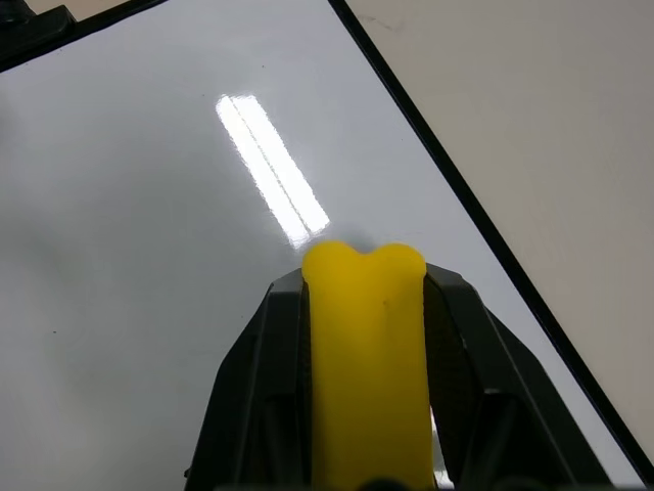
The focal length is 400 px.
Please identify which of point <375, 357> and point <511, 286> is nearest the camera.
point <375, 357>

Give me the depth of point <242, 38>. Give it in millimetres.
125 millimeters

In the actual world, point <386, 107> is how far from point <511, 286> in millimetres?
65 millimeters

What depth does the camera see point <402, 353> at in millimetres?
81 millimeters

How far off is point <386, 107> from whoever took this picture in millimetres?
126 millimeters

